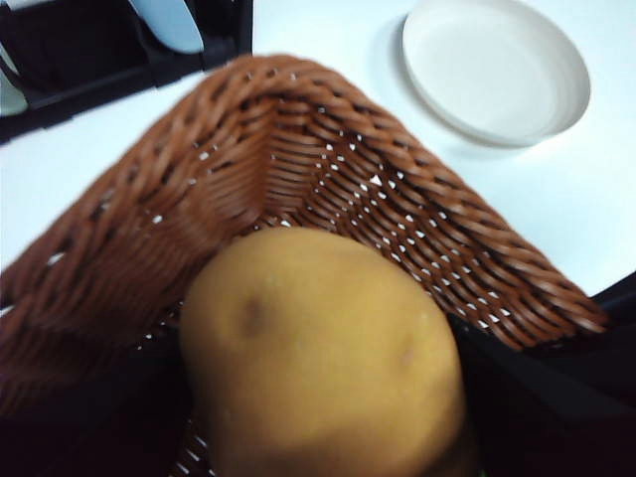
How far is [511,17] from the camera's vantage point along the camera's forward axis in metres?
0.521

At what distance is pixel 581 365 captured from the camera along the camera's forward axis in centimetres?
15.2

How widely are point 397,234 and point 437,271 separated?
0.026 metres

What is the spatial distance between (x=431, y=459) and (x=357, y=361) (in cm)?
2.7

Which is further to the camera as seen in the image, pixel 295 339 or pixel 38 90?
pixel 38 90

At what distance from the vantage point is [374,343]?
9.1cm

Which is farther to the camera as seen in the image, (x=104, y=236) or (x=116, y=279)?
(x=116, y=279)

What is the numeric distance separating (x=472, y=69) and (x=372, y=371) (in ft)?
1.548

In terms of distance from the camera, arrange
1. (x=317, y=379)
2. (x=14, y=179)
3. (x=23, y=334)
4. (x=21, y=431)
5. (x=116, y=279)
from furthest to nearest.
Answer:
(x=14, y=179) > (x=116, y=279) > (x=23, y=334) > (x=317, y=379) > (x=21, y=431)

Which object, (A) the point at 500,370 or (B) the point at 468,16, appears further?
(B) the point at 468,16

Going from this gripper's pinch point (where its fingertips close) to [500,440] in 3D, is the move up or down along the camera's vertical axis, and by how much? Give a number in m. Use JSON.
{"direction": "down", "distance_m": 0.018}

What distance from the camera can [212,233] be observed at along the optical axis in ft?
0.703

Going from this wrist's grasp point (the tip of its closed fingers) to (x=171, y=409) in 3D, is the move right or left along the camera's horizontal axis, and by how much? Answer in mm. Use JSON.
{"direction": "left", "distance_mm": 37}

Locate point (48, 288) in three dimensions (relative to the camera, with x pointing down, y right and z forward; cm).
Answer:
(1.7, -9.3, 15.1)

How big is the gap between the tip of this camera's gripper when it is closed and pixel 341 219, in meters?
0.111

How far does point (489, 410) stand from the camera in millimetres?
105

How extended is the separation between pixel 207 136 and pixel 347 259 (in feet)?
0.308

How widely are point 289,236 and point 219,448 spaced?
4.8 cm

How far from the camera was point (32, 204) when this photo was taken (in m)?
0.347

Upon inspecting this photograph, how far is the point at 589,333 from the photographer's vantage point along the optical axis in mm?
166

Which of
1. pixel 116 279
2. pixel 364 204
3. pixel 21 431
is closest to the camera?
pixel 21 431

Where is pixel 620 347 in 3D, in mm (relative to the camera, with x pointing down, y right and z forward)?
(36, 97, 149)

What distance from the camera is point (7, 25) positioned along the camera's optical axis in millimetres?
382

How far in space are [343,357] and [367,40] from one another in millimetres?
464

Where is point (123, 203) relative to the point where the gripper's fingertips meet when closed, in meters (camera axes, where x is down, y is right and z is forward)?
(-0.039, -0.069, 0.022)

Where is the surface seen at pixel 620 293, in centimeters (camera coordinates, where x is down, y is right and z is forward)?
(2.1, 11.2, 17.2)

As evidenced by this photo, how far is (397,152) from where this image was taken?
188 mm
